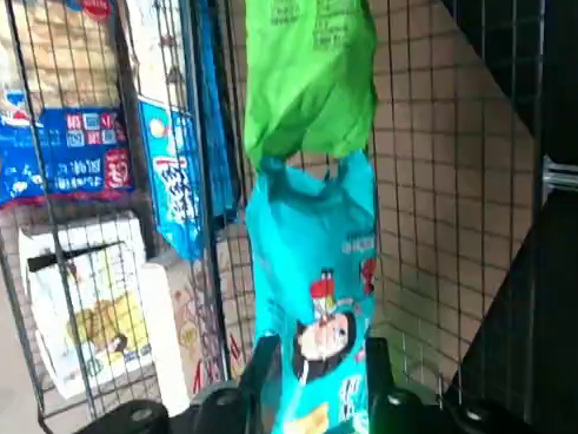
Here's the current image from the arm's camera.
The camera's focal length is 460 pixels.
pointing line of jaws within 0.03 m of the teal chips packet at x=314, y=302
Yes.
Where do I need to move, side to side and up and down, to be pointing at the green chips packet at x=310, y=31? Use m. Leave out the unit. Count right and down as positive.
[-0.006, -0.112]
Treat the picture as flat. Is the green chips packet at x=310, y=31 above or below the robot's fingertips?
Above.
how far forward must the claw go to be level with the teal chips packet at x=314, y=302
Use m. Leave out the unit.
0.014
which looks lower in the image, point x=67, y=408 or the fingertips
Point x=67, y=408.
